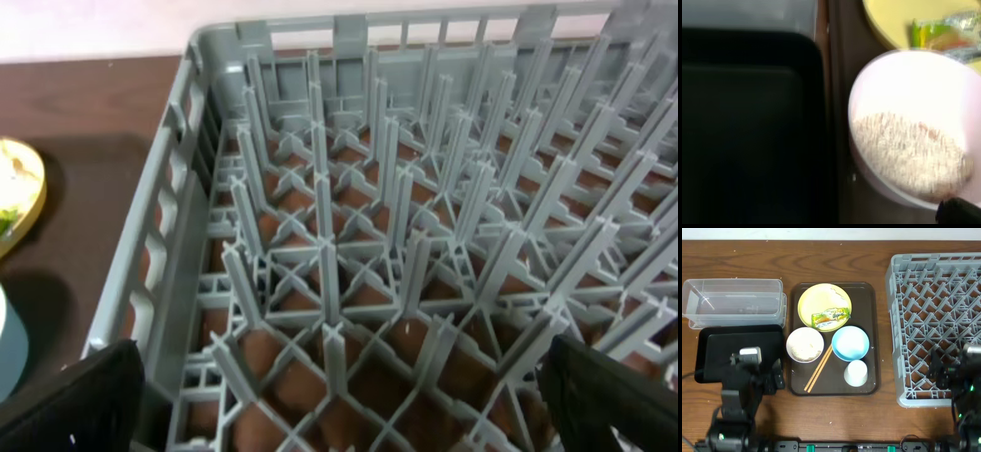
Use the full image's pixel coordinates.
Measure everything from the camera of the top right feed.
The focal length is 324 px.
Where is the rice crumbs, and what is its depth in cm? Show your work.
Position in the image: (909, 153)
Endpoints: (851, 130), (967, 180)
Size in pixels = √((967 − 851)² + (180 − 130)²) = 126 px
Physical size ≈ 9.1 cm
Depth = focal length × physical size / size in pixels = 324 × 9.1 / 126 = 23.4 cm
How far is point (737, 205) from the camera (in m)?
0.23
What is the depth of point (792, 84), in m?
0.28
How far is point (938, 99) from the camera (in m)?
0.26
